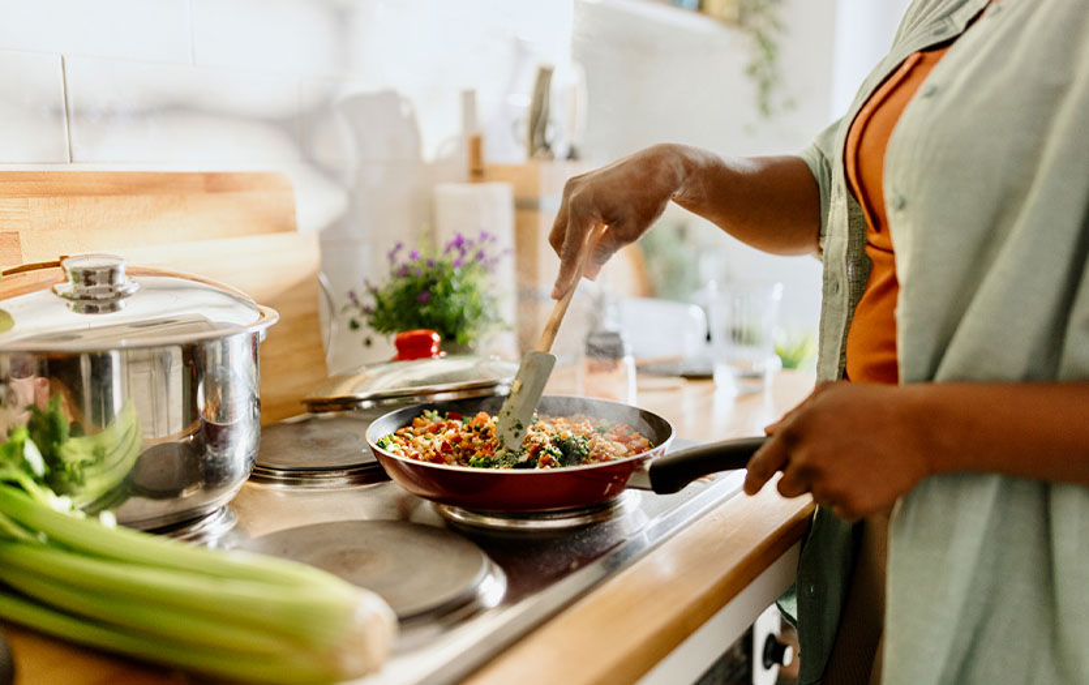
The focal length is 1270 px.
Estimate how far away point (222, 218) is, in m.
1.213
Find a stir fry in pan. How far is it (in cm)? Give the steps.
Location: (534, 448)
Edge pixels: (380, 440), (651, 445)
Apparent size = √((651 − 380)² + (445 − 440)²) = 271 px
Actual size ≈ 22.0 cm
Distance = focal length × actual size ÷ apparent size = 1270 × 22.0 ÷ 271 = 103.1 cm
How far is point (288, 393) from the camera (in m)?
1.283
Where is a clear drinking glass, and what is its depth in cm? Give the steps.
Location: (745, 334)
Edge pixels: (740, 393), (749, 281)
Apparent size = √((749 − 740)² + (393 − 281)²) = 112 px
Actual size ≈ 13.6 cm
Distance = focal length × actual size ÷ apparent size = 1270 × 13.6 ÷ 112 = 154.2 cm
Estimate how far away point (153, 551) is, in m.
0.734
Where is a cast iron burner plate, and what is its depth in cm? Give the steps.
Location: (393, 563)
Edge pixels: (241, 544), (502, 583)
Apparent size = √((502 − 241)² + (583 − 544)²) = 264 px
Actual size ≈ 17.9 cm
Distance = focal length × actual size ÷ apparent size = 1270 × 17.9 ÷ 264 = 86.1 cm
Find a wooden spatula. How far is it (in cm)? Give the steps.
Location: (537, 364)
Edge pixels: (504, 445), (603, 223)
Apparent size = √((603 − 504)² + (445 − 223)²) = 243 px
Actual size ≈ 19.5 cm
Distance = focal length × actual size ÷ apparent size = 1270 × 19.5 ÷ 243 = 101.9 cm
